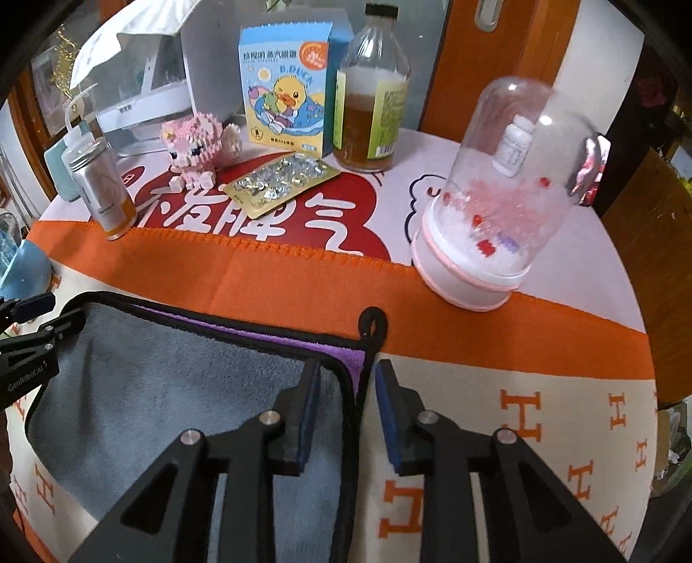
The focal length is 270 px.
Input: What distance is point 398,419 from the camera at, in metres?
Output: Roughly 0.076 metres.
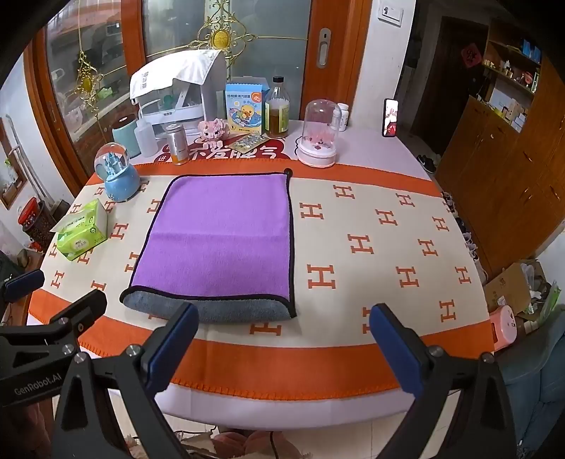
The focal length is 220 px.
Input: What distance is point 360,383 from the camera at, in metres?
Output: Roughly 0.254 metres.
